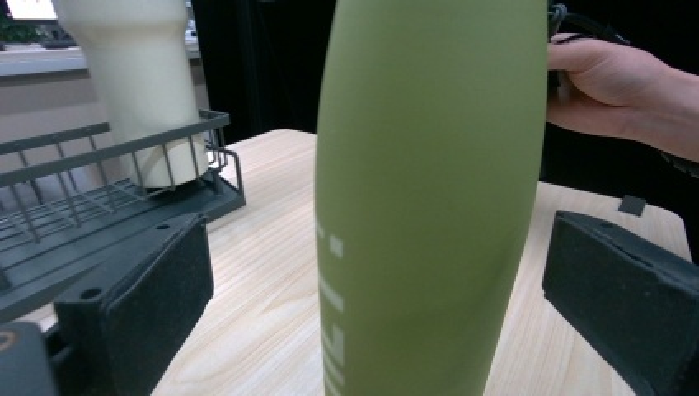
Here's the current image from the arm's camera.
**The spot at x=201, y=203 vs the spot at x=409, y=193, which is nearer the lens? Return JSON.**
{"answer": "spot at x=409, y=193"}

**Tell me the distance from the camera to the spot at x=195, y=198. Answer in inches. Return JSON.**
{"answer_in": 14.9}

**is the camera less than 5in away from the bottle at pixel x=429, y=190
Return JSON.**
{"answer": true}

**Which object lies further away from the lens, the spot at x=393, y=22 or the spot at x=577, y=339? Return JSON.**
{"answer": "spot at x=577, y=339"}

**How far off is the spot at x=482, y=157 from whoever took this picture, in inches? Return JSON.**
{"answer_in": 3.3}

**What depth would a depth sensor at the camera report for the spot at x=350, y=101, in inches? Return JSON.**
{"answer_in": 3.5}

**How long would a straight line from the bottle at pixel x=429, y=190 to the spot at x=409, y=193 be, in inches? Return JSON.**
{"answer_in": 0.2}

